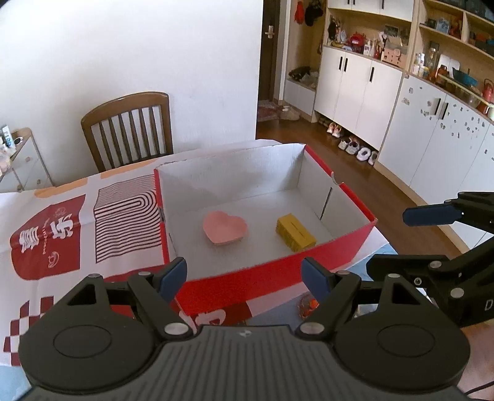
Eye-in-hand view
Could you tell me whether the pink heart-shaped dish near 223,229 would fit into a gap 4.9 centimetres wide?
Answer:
No
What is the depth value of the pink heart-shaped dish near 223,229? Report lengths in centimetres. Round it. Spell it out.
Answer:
Thirty-seven centimetres
